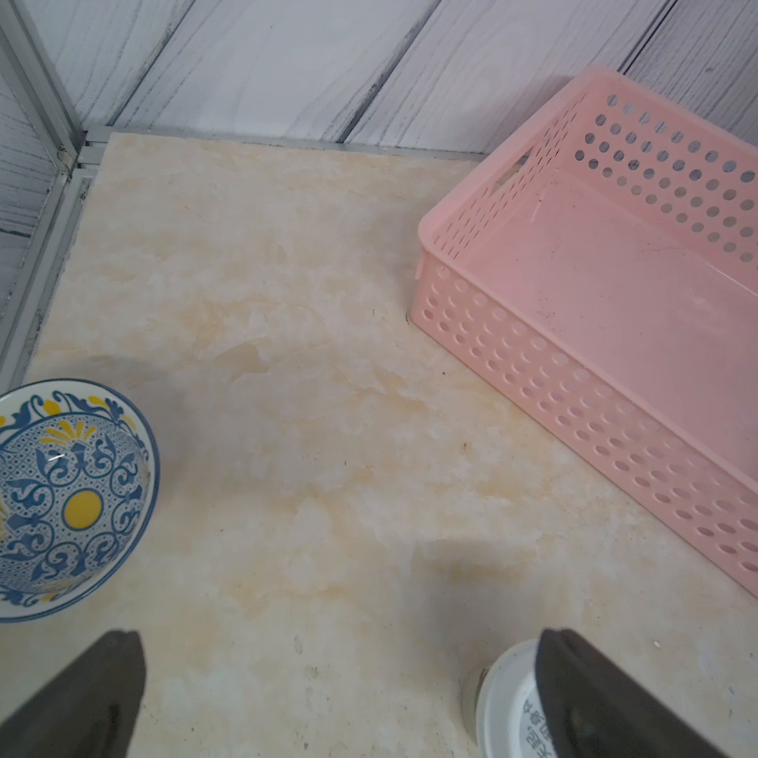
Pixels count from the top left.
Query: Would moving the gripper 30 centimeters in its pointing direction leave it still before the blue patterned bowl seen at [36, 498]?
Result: no
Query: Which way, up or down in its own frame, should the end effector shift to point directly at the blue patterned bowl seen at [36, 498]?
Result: down
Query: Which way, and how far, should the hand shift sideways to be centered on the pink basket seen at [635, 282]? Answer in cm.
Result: right 26.4 centimeters
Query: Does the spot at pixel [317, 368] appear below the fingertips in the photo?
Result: no
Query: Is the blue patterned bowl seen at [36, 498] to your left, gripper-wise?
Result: yes
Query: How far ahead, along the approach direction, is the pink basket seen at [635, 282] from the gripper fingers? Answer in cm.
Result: 30.3 centimeters
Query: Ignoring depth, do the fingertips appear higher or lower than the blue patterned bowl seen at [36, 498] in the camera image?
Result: lower
